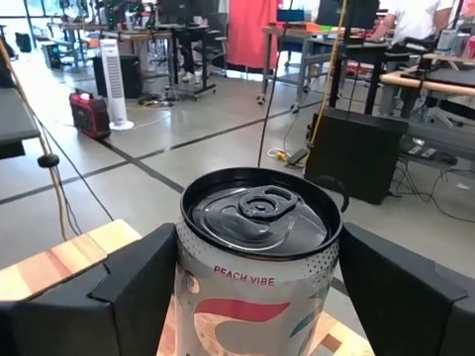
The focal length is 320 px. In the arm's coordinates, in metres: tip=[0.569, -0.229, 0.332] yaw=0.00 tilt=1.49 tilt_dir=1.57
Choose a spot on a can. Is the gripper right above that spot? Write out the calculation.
Can: at (257, 258)
Spot straight below the gripper: (261, 234)
Gap right in the image ≈ -0.003 m
Gap up in the image ≈ -0.018 m
Image right, in the arm's axes = (cos(yaw), sin(yaw)) = (cos(0.00), sin(0.00)) = (1.000, 0.000)
Image up, in the arm's axes = (-sin(yaw), cos(yaw)) = (0.000, 1.000)
Move = gap right × image right + gap up × image up = -0.003 × (1.000, 0.000) + (-0.018) × (0.000, 1.000) = (-0.003, -0.018) m
New position = tip + move = (0.569, -0.229) + (-0.003, -0.018) = (0.566, -0.247) m
Distance to move = √((-0.003)² + (-0.018)²) = 0.018 m
Lined up (within 0.02 m)? 0.018 < 0.02, so yes
